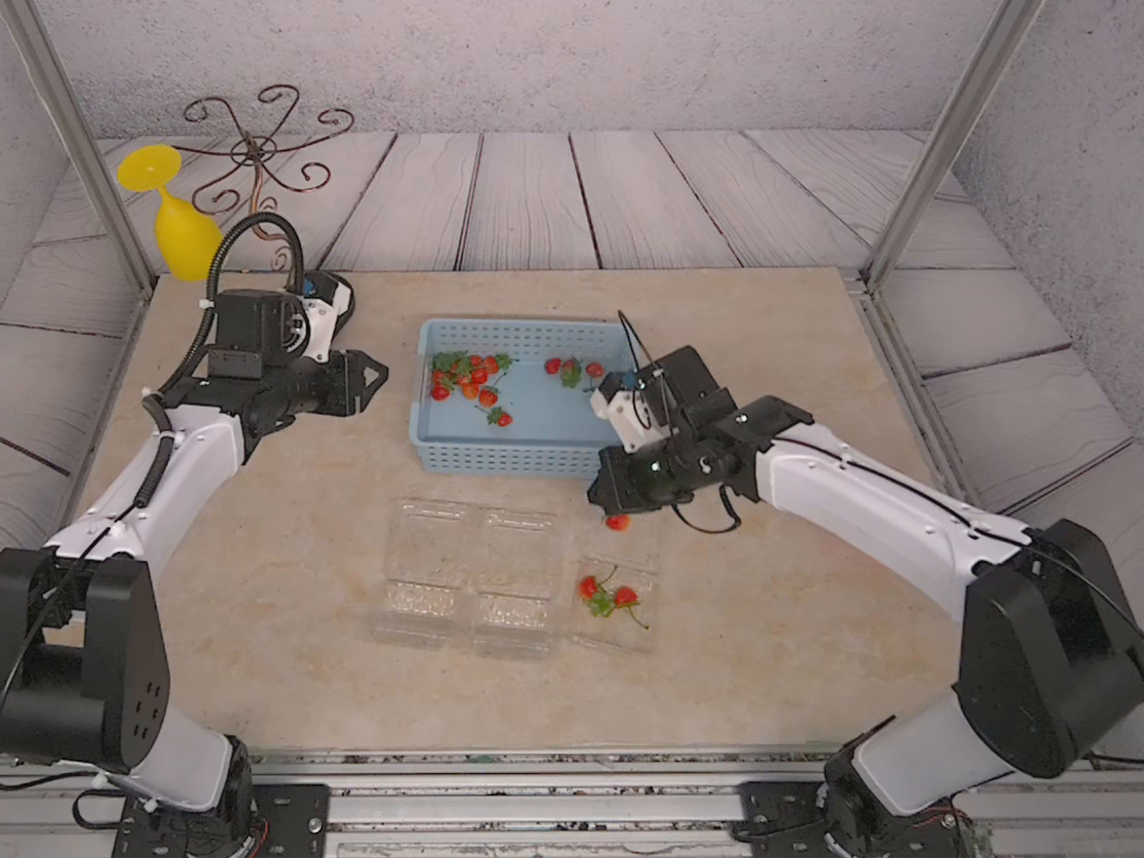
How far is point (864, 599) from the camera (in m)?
0.896
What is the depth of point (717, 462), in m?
0.627
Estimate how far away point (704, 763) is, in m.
0.812
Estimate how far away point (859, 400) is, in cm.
108.4
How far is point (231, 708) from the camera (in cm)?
82.7
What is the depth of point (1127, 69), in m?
0.795
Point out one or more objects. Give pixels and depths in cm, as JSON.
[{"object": "yellow plastic wine glass", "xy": [181, 232], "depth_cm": 95.4}, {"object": "bronze wire glass rack", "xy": [258, 153], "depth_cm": 93.9}]
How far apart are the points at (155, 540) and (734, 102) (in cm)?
90.3
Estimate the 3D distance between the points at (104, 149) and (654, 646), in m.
0.965
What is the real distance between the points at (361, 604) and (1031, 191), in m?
0.939
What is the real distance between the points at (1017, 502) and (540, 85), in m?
0.800
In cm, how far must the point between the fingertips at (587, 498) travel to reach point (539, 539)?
11.1
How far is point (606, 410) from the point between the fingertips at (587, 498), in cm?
11.2
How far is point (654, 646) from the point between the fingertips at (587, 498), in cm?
17.4
